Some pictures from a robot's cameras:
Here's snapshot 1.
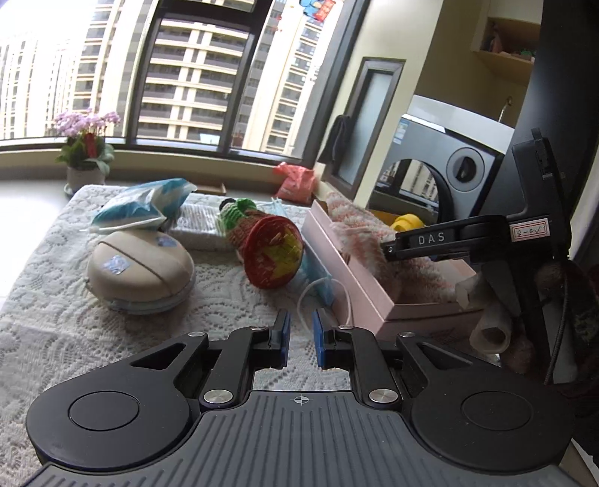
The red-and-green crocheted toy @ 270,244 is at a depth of 25.4 cm.
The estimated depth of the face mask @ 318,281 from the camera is 28.5 cm.
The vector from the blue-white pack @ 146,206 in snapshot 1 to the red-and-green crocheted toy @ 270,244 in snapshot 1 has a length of 12.6 cm.
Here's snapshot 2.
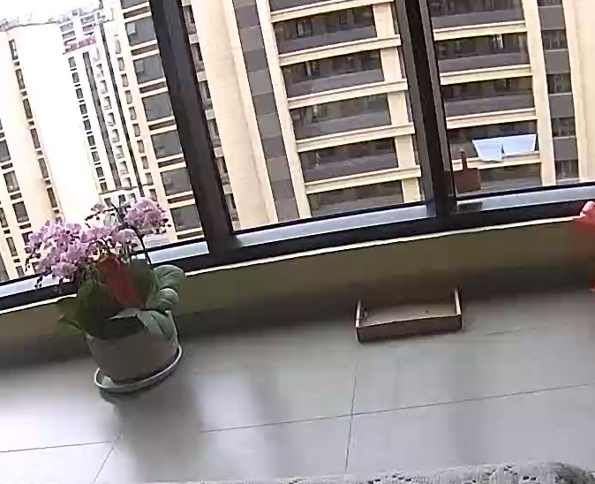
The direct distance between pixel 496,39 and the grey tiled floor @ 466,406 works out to 105.2 cm.
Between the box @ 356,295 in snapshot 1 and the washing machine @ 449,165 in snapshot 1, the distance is 105.5 cm.
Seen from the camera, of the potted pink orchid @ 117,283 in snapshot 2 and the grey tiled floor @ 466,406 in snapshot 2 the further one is the potted pink orchid.
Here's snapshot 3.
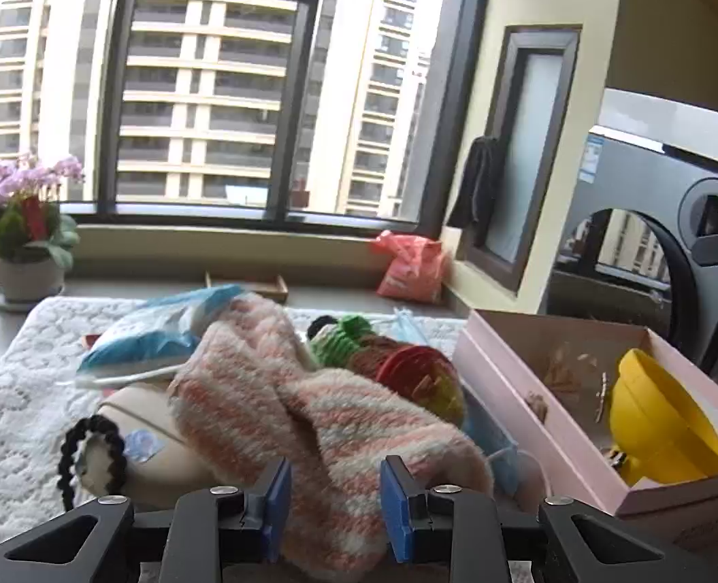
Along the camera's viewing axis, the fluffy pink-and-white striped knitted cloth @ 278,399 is 23.1 cm out.
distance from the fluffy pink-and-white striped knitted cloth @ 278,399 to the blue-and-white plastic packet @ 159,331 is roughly 8.8 cm
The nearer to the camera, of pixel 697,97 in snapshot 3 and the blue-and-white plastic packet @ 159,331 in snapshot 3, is the blue-and-white plastic packet @ 159,331 in snapshot 3.
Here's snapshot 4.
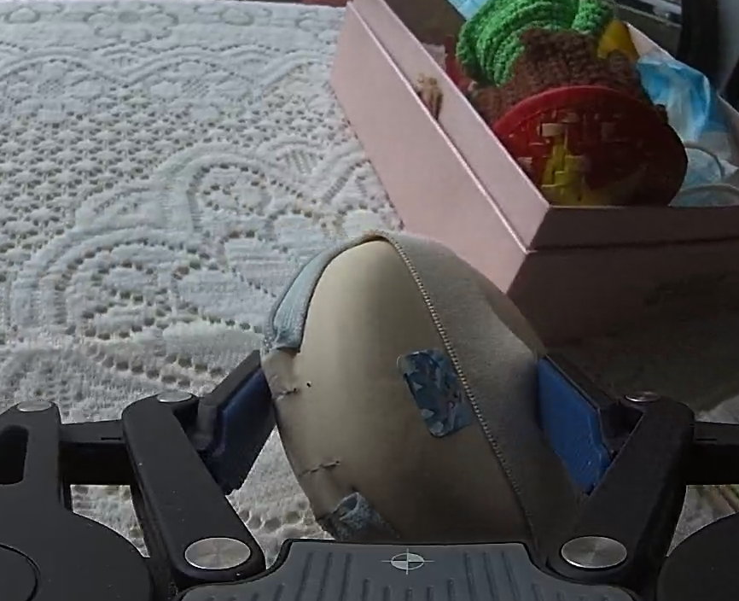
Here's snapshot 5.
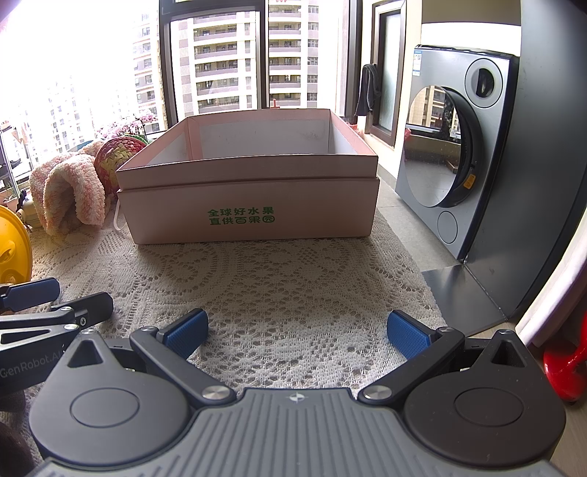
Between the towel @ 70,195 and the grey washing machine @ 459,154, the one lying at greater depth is the grey washing machine.
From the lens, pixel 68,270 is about 18.3 cm away.
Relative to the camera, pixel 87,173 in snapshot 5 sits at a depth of 20.3 cm.
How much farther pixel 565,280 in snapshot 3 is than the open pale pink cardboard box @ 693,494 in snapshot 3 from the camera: 117.0 cm.
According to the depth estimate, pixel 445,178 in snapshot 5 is 88.4 cm from the camera.
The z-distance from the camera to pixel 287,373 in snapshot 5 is 13.0 cm.
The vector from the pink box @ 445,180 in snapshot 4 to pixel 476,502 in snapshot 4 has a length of 15.4 cm.
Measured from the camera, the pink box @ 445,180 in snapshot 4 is 23.8 cm away.
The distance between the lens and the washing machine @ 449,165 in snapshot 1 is 103.8 cm.
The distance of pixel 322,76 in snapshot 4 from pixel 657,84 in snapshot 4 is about 18.9 cm.
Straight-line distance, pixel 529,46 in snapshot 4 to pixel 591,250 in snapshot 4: 7.8 cm.
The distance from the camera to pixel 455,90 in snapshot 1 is 128.0 cm.
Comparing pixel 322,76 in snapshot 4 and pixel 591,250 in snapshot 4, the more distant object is pixel 322,76 in snapshot 4.
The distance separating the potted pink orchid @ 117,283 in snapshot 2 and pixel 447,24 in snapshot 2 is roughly 115.7 cm.
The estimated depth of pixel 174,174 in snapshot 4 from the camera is 26.4 cm.
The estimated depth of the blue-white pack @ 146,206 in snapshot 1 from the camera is 23.9 cm.
